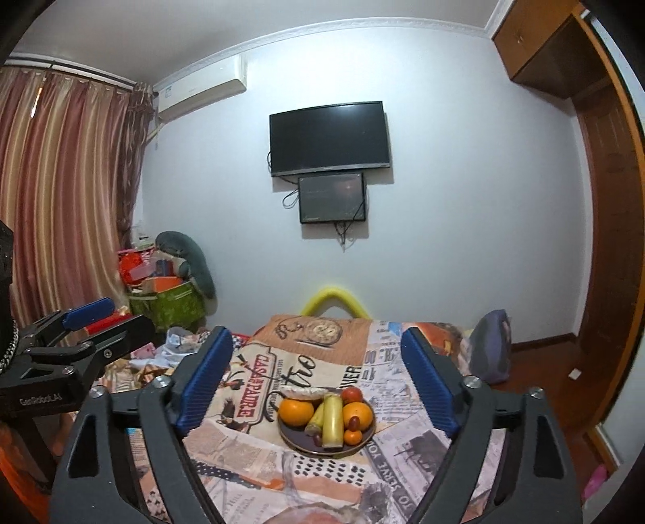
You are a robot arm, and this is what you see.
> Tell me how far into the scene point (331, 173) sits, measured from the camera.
1.377m
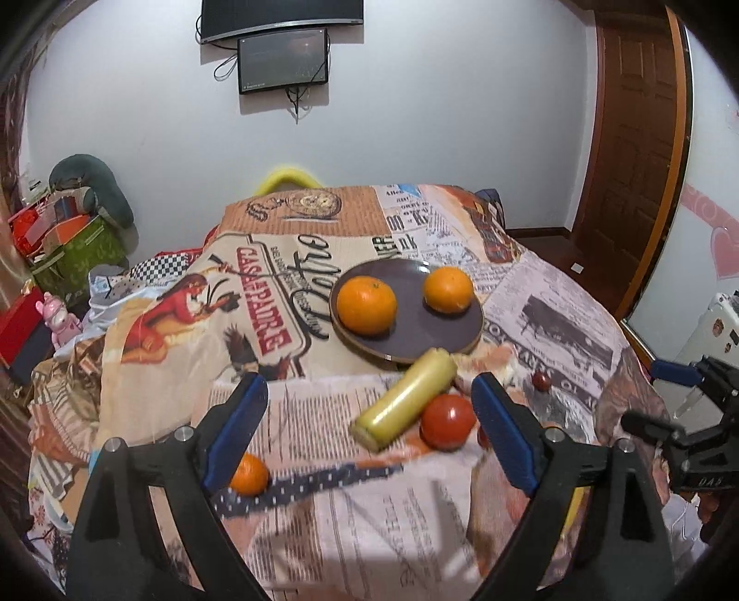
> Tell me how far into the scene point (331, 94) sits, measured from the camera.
1.052m
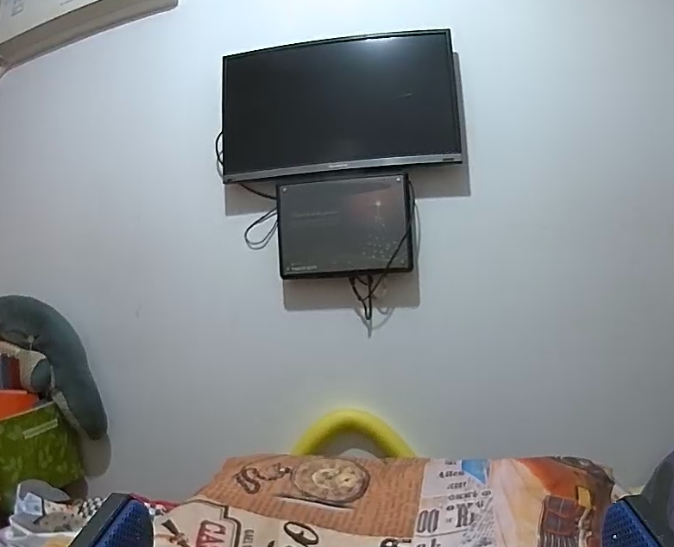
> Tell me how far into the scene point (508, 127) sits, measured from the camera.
1.532m
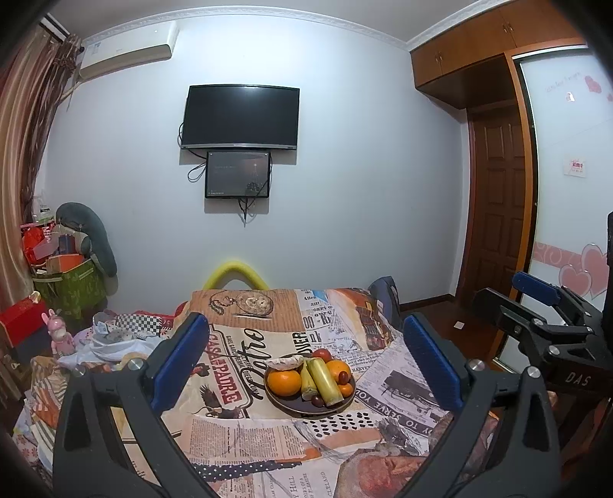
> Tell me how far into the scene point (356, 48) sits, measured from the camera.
1.359m
